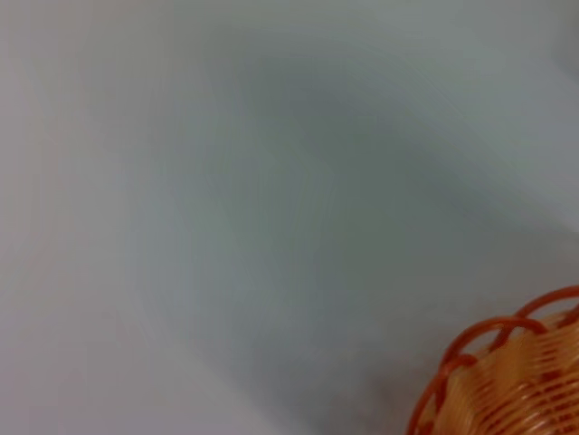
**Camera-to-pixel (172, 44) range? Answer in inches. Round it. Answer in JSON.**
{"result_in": 11}

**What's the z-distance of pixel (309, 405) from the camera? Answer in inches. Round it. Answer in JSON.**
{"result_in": 8}

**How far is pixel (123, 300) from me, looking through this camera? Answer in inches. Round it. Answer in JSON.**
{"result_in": 9}

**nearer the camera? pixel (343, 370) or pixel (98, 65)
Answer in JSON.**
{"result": "pixel (343, 370)"}

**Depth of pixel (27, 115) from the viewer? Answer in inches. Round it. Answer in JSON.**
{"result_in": 10}

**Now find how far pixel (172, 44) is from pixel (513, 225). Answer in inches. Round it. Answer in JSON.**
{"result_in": 7}

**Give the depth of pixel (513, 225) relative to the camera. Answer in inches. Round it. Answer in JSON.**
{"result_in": 9}

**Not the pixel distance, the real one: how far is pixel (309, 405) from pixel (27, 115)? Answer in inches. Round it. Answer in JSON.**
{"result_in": 7}

